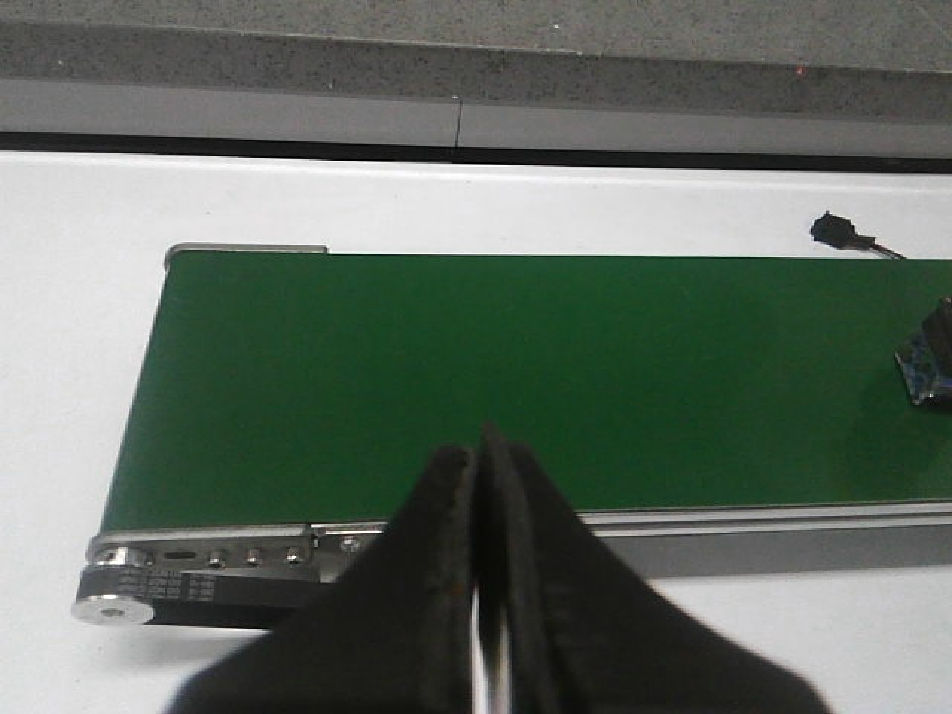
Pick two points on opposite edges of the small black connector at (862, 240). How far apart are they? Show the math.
Physical size ≈ 6.7 cm
Opposite edges: (813, 223), (901, 255)
Apparent size = √((901 − 813)² + (255 − 223)²) = 94 px
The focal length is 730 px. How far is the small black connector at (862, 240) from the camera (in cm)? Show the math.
Depth = focal length × physical size ÷ apparent size = 730 × 6.7 ÷ 94 = 52.0 cm
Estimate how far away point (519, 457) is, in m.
0.107
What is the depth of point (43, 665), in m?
0.304
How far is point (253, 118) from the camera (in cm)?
51.3
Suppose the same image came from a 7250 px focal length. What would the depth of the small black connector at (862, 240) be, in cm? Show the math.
Depth = focal length × physical size ÷ apparent size = 7250 × 6.7 ÷ 94 = 516.8 cm
